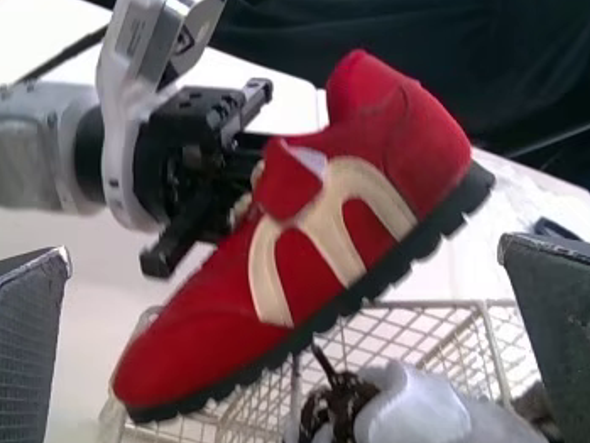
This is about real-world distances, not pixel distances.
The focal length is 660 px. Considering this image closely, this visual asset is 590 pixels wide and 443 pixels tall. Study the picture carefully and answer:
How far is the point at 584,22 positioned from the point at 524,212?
33.4cm

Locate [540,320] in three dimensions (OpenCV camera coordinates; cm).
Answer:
(3.5, 1.4, 9.7)

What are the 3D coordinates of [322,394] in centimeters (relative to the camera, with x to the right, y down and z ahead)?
(0.9, 5.7, 21.7)

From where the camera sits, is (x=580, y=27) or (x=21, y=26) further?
(x=580, y=27)

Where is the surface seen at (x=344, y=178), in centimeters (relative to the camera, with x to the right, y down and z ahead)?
(1.5, -1.4, 21.3)

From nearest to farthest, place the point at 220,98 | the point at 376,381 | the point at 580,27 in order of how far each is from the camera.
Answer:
the point at 376,381 < the point at 220,98 < the point at 580,27

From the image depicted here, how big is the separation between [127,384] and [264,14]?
0.837 m

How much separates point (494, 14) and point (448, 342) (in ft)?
2.425

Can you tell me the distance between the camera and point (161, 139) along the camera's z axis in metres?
0.263

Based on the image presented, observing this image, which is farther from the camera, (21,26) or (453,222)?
(21,26)

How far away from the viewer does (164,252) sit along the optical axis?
24.9cm

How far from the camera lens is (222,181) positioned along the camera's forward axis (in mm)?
264

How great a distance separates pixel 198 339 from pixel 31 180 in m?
0.122

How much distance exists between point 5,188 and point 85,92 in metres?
0.058

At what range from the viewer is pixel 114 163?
0.263 meters

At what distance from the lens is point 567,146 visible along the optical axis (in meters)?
0.988

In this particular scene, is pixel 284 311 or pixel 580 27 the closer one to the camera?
pixel 284 311

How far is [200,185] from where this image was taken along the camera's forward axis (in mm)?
266

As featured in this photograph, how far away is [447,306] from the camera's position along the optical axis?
0.296 m

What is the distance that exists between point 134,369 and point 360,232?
9.6 cm

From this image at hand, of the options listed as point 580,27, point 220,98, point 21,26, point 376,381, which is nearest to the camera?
point 376,381

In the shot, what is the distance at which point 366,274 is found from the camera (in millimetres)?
217

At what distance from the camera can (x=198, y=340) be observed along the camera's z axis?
227 mm
